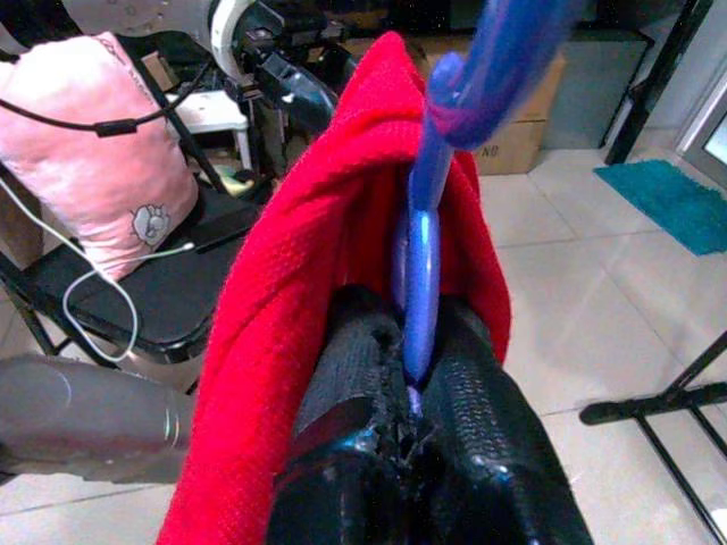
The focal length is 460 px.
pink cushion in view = Yes
